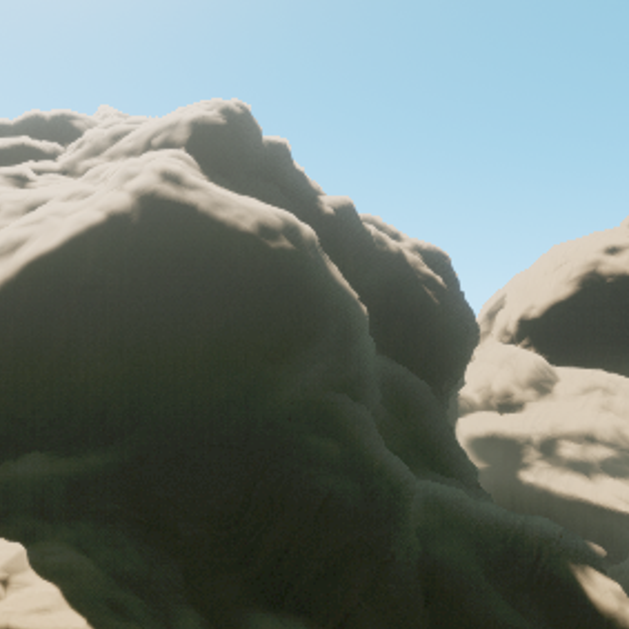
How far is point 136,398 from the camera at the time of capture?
92.8 feet

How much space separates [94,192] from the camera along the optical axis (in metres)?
34.0

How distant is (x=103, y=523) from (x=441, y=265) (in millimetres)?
43121

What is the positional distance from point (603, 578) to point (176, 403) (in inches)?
944

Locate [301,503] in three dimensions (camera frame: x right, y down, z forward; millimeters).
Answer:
(-422, 7077, 27484)

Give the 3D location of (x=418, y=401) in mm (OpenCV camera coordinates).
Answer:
(6929, 5567, 46522)

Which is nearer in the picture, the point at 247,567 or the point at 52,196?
the point at 247,567

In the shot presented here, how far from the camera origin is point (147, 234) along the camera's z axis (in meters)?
30.7

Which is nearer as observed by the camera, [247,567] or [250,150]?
[247,567]

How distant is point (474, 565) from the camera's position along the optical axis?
3340 centimetres

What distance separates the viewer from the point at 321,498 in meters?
27.4

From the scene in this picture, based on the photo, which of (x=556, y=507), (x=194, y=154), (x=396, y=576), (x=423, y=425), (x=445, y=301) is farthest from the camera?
(x=556, y=507)

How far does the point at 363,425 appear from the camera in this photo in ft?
109

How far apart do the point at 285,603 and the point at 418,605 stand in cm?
690

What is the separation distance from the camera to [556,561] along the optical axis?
3719 centimetres

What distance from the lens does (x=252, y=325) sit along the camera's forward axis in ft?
97.9

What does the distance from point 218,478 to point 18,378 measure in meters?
8.21

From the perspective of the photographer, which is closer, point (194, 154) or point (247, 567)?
point (247, 567)

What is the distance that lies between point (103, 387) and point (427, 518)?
54.7 ft

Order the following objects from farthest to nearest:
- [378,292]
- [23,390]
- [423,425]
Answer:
[378,292] > [423,425] > [23,390]

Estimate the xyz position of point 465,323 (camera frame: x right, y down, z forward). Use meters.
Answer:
(12.43, 0.64, 57.43)

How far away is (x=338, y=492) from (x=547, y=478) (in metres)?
53.8

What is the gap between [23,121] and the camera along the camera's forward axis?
5301 centimetres
